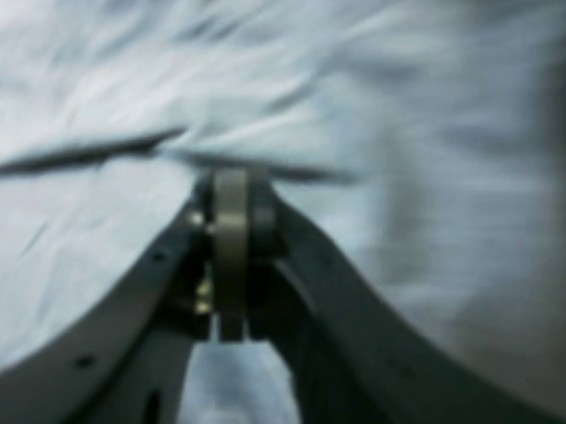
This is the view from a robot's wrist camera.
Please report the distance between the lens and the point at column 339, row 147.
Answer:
20.6 centimeters
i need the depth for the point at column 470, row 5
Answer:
19.7 centimeters
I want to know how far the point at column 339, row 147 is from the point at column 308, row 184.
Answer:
2.4 centimeters
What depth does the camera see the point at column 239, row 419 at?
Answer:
19.6 centimeters
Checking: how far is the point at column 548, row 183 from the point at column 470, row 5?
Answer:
8.8 centimeters
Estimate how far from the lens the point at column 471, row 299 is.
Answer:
17.5 centimeters
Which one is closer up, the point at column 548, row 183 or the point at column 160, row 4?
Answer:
The point at column 548, row 183
